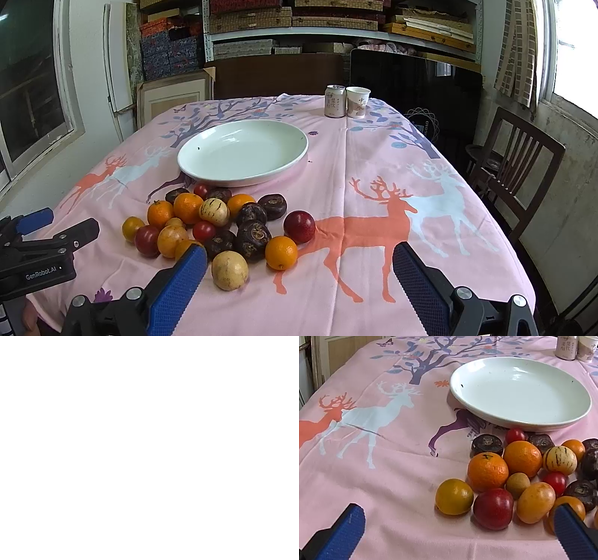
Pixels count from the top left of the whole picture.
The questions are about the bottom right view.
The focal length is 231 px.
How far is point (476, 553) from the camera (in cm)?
18.3
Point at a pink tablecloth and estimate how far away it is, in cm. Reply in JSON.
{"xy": [387, 495], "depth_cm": 24.7}
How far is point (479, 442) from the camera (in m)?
0.293
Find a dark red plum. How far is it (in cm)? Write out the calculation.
Pixel: (493, 508)
Endpoints: (472, 507), (512, 511)
Span in pixels = sqrt((512 - 472)^2 + (511 - 507)^2) = 40 px
Physical span ≈ 3.8 cm
Depth = focal length * physical span / span in pixels = 231 * 3.8 / 40 = 21.9 cm
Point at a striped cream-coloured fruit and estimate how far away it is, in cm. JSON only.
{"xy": [559, 459], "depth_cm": 23.9}
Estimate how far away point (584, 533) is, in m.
0.080
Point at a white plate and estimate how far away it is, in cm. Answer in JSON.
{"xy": [520, 394], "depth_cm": 42.0}
